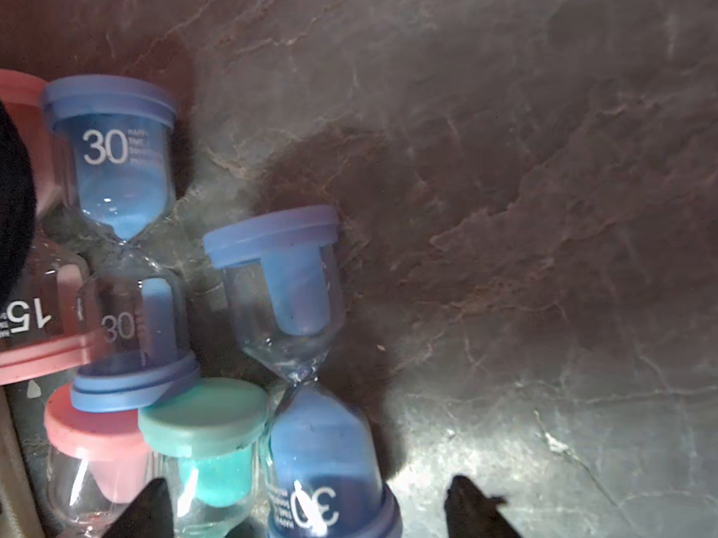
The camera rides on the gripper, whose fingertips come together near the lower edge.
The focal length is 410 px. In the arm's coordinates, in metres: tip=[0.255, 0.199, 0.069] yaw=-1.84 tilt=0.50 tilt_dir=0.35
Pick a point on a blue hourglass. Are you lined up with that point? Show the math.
Blue hourglass: at (311, 422)
Where the gripper would land: (339, 444)
Offset right in the image ≈ -0.009 m
Offset up in the image ≈ 0.006 m
Image right, in the arm's axes = (cos(yaw), sin(yaw)) = (cos(-1.84), sin(-1.84)) = (-0.266, -0.964)
Image up, in the arm's axes = (-sin(yaw), cos(yaw)) = (0.964, -0.266)
Move = offset right * image right + offset up * image up = -0.009 * (-0.266, -0.964) + 0.006 * (0.964, -0.266) = (0.008, 0.007) m
Target = tip + move = (0.255, 0.199) + (0.008, 0.007) = (0.263, 0.206) m
Distance to move = sqrt(0.008^2 + 0.007^2) = 0.011 m
Lined up (within 0.02 m)? 0.011 < 0.02, so yes
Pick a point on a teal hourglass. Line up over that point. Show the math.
Teal hourglass: at (213, 461)
Where the gripper would land: (339, 444)
Offset right in the image ≈ -0.040 m
Offset up in the image ≈ -0.008 m
Image right, in the arm's axes = (cos(yaw), sin(yaw)) = (cos(-1.84), sin(-1.84)) = (-0.266, -0.964)
Image up, in the arm's axes = (-sin(yaw), cos(yaw)) = (0.964, -0.266)
Move = offset right * image right + offset up * image up = -0.040 * (-0.266, -0.964) + (-0.008) * (0.964, -0.266) = (0.003, 0.041) m
Target = tip + move = (0.255, 0.199) + (0.003, 0.041) = (0.258, 0.240) m
Distance to move = sqrt(0.003^2 + 0.041^2) = 0.041 m
Already lined up (within 0.02 m)? 0.041 >= 0.02, so no
